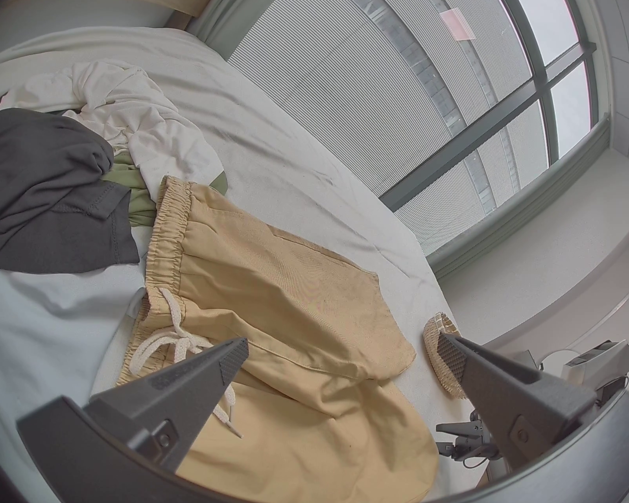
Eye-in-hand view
3D distance between the spot at pixel (409, 226) and the spot at pixel (350, 223) (cm) = 110
3D distance between the spot at pixel (417, 107) and the spot at pixel (256, 186) (cm) = 120
3D distance between the spot at pixel (187, 305) and the spot at pixel (367, 291) (cm) = 36
the spot at pixel (187, 305) compared to the spot at pixel (256, 186), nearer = spot at pixel (187, 305)
measured depth of the spot at pixel (409, 226) (cm) = 148
the spot at pixel (350, 223) z-depth (cm) = 59
camera range gap the spot at pixel (367, 291) over the spot at pixel (317, 355) (cm) = 24
